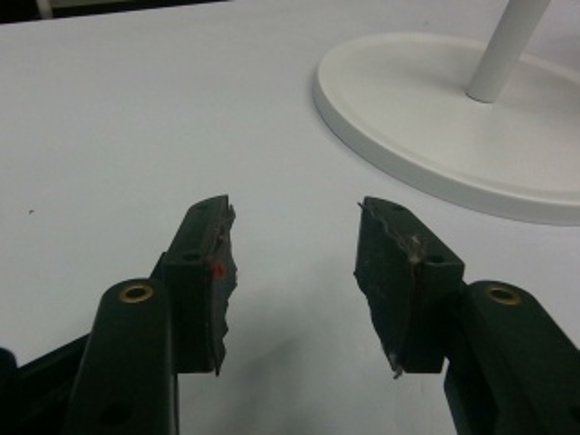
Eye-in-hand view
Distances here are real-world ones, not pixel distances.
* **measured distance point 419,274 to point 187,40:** 0.285 meters.
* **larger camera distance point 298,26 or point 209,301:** Point 298,26.
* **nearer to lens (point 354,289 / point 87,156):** Point 354,289.
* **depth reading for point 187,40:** 0.297 meters.
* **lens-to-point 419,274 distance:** 0.075 meters.
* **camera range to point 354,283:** 0.153 meters.
